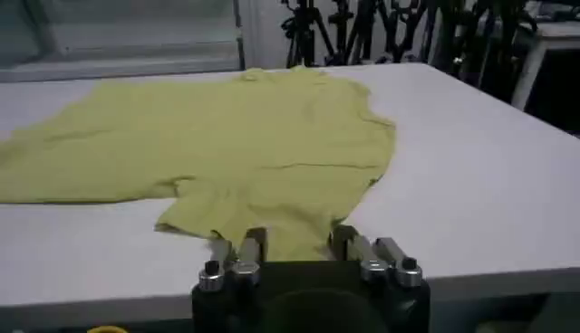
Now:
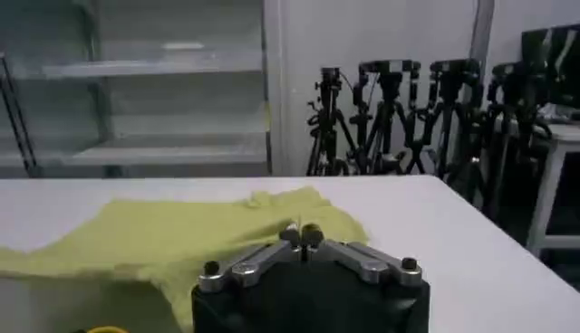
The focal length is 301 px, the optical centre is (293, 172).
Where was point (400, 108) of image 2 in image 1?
[382, 5]
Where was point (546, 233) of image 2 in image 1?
hidden
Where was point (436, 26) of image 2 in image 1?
out of view
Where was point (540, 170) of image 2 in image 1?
[519, 69]
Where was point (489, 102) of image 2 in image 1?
[474, 1]
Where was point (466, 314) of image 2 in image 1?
[473, 162]
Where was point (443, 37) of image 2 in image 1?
out of view
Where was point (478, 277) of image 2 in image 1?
[481, 134]
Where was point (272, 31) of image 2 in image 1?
out of view
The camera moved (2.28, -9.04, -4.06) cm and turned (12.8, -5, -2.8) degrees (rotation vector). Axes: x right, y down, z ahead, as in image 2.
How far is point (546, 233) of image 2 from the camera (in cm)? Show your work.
Match in image 1: hidden, so can't triangulate
Depth by eye ≈ 136.0 cm
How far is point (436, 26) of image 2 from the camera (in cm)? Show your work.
Match in image 1: out of view, so can't triangulate
Depth by eye ≈ 158.5 cm
